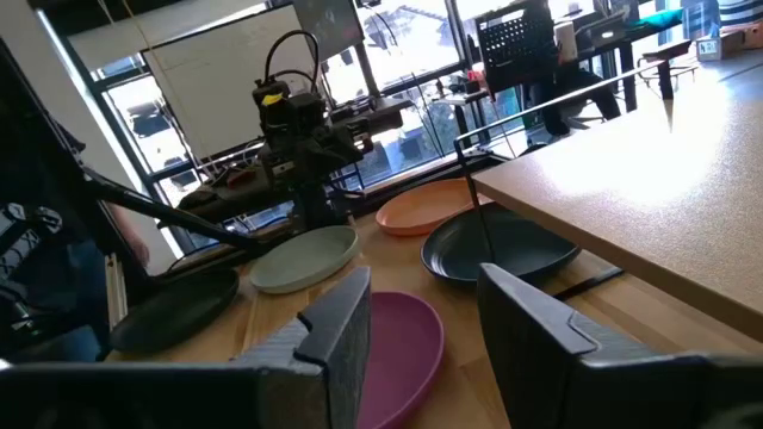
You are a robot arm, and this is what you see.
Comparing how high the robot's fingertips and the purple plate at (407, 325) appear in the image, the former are higher.
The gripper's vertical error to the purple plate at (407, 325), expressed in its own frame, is 7.5 in down.
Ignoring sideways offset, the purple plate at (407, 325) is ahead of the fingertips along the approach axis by 9.3 in.
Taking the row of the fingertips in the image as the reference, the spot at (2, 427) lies below it.
